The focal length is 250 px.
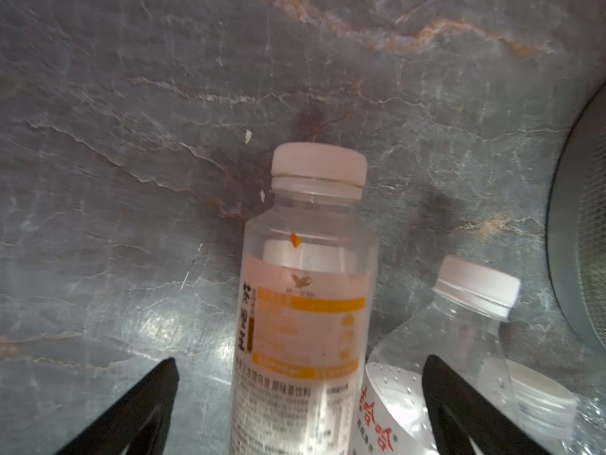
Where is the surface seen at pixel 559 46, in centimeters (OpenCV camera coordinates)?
(15.6, -10.3, 15.5)

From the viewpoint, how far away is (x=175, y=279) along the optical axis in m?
0.131

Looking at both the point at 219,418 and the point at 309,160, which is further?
the point at 219,418

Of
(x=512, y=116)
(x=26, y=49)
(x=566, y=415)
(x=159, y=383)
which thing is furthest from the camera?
(x=512, y=116)

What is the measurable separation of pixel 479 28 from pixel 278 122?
0.415ft

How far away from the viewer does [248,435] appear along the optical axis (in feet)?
0.311

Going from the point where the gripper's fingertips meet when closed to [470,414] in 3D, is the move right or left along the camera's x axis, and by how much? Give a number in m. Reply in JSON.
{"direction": "right", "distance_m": 0.047}

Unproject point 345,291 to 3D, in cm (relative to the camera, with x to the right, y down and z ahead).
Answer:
(1.5, 2.0, 8.8)

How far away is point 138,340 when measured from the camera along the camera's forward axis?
131mm

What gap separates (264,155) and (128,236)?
0.077 metres

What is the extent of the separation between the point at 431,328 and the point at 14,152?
20.6 cm

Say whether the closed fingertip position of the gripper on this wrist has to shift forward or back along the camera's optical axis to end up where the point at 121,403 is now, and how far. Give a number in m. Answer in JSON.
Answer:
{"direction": "back", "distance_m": 0.024}

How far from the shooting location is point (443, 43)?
142 millimetres

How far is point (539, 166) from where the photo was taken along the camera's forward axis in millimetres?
163

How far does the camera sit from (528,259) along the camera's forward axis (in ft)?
0.556

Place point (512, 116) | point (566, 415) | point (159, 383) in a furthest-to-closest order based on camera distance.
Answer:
point (512, 116)
point (566, 415)
point (159, 383)

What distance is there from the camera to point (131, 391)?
7.5 cm

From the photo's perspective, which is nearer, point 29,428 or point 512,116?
point 29,428

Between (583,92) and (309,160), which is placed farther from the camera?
(583,92)

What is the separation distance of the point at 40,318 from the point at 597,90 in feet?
1.119

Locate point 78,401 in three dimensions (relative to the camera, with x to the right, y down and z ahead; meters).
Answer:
(-0.115, 0.084, 0.129)

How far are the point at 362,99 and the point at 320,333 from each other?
0.114 meters

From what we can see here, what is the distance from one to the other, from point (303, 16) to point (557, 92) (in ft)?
0.532

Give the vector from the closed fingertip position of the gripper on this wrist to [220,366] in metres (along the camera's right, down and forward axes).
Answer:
(-0.044, 0.022, 0.045)

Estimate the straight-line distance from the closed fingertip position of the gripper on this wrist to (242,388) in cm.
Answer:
2.3

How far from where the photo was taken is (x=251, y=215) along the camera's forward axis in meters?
0.134

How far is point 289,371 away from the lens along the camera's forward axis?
88 millimetres
